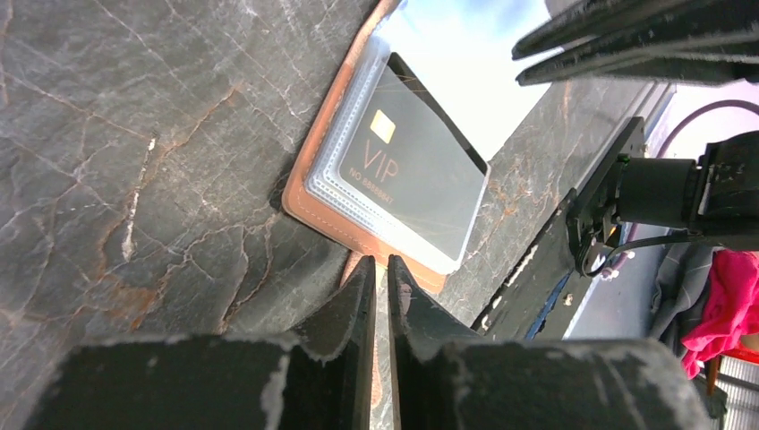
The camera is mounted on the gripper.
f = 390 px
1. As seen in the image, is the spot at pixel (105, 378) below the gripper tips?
yes
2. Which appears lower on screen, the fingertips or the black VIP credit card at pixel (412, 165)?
the fingertips
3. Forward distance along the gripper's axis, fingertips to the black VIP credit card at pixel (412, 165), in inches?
1.4
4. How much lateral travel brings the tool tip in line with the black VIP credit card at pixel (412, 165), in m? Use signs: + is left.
-0.013
